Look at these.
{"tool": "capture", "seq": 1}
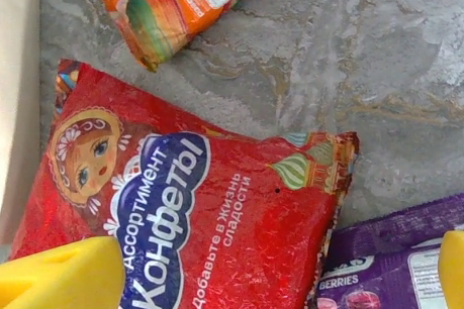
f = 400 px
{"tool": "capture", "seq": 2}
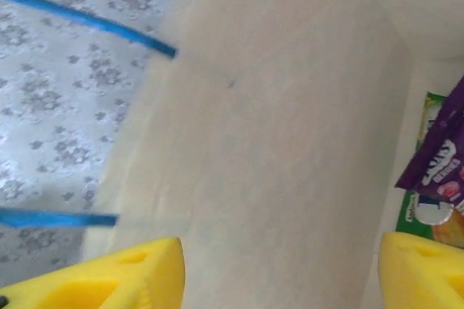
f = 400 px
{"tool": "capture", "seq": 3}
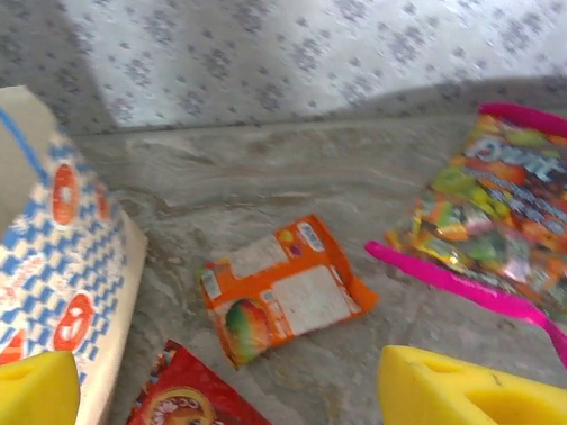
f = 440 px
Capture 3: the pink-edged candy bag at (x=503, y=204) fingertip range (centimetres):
42
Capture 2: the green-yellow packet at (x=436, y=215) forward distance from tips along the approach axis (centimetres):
18
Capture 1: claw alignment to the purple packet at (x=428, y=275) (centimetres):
right: 8, down: 10
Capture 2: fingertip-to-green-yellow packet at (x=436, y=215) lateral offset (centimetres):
right: 13
